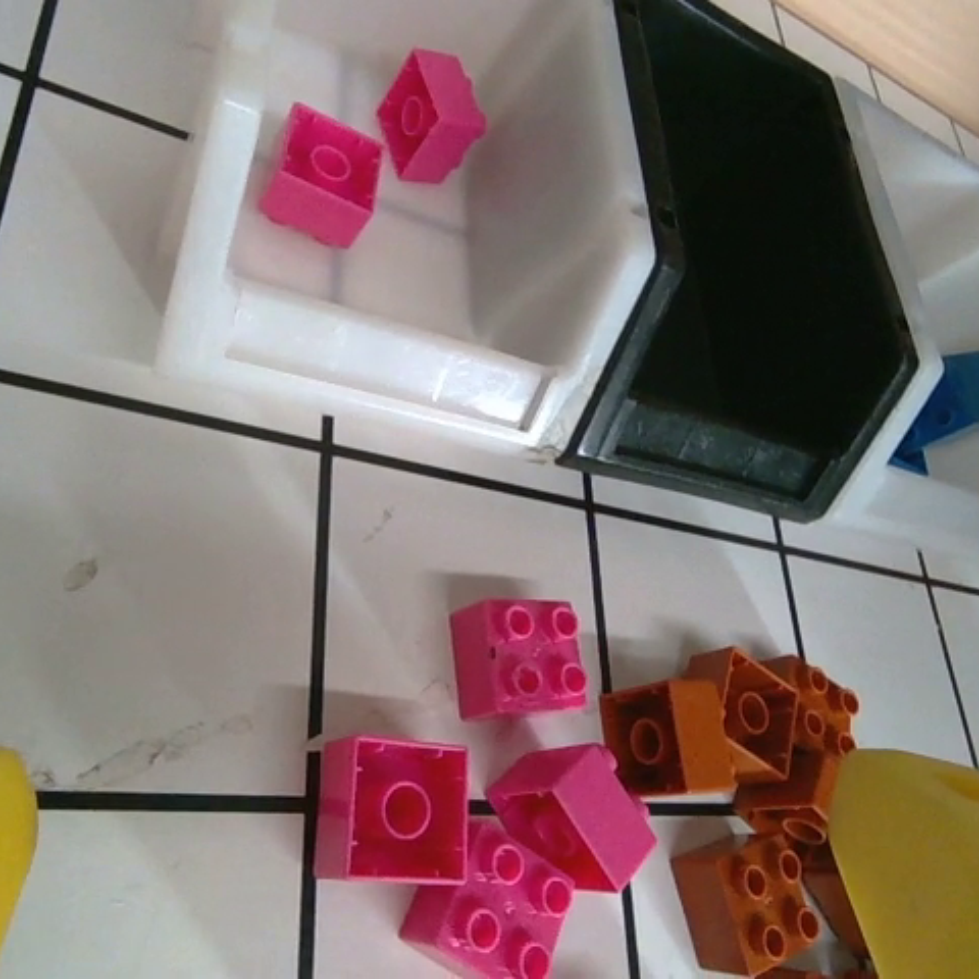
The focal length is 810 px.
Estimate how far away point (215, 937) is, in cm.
18.1
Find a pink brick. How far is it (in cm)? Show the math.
Position in the image: (559, 800)
Edge pixels: (524, 758), (636, 870)
Apparent size = sqrt((636 - 524)**2 + (870 - 758)**2) = 158 px
Physical size ~ 4.0 cm
Distance = focal length * physical size / apparent size = 810 * 4.0 / 158 = 20.5 cm
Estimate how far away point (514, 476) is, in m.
0.273
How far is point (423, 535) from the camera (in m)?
0.248
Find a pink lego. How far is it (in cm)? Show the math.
Position in the image: (392, 804)
Edge pixels: (321, 806), (466, 813)
Apparent size = sqrt((466 - 321)**2 + (813 - 806)**2) = 145 px
Physical size ~ 3.5 cm
Distance = focal length * physical size / apparent size = 810 * 3.5 / 145 = 19.6 cm
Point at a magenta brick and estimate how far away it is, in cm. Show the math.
Position in the image: (321, 192)
Edge pixels: (301, 229), (347, 126)
Apparent size = sqrt((347 - 301)**2 + (229 - 126)**2) = 113 px
Physical size ~ 3.6 cm
Distance = focal length * physical size / apparent size = 810 * 3.6 / 113 = 25.8 cm
